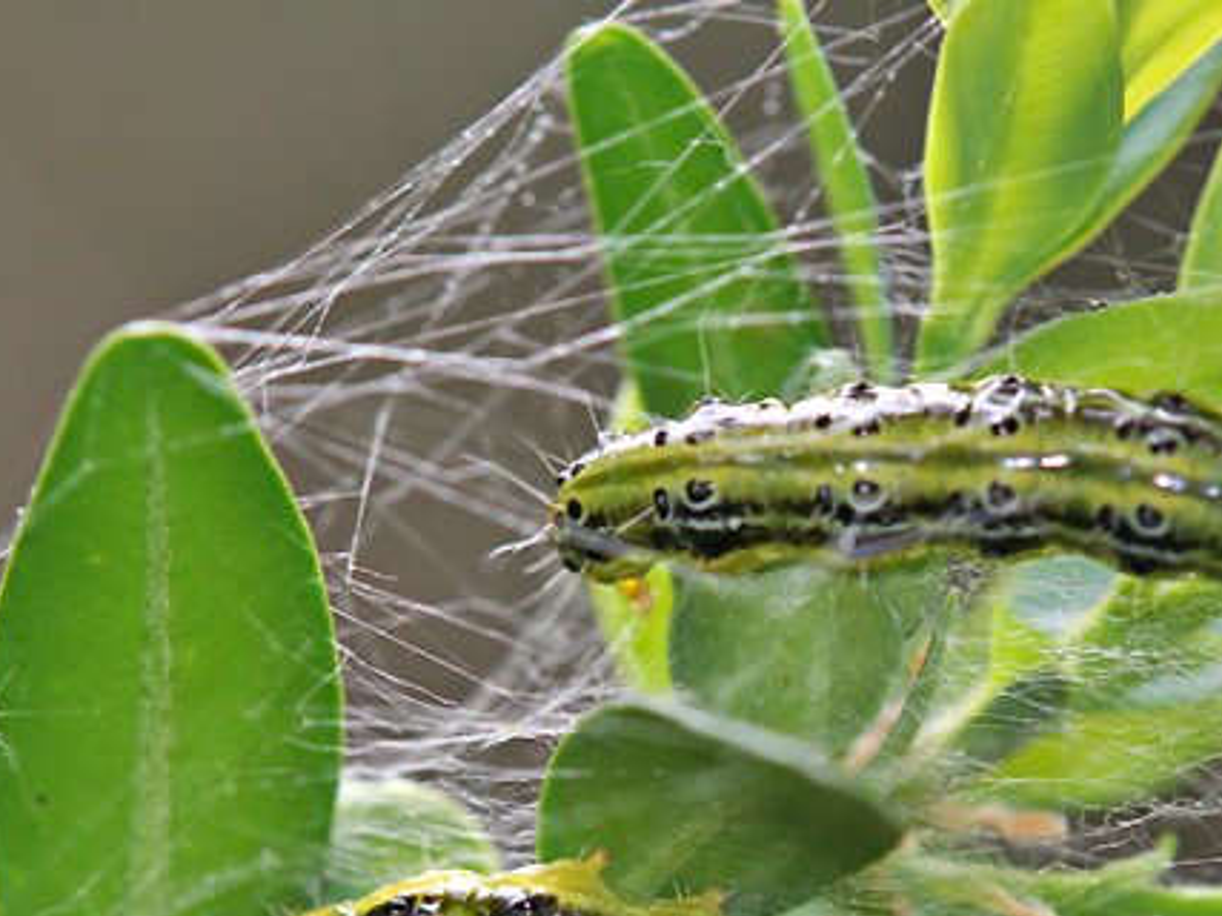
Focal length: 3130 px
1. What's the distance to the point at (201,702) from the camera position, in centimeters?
~8.0 centimeters
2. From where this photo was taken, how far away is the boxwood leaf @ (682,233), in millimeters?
~88 millimeters
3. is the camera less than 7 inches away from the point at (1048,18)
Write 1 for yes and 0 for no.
1
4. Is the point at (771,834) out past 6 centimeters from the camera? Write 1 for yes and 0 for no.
1
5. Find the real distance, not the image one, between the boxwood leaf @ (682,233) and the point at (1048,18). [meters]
~0.015 meters
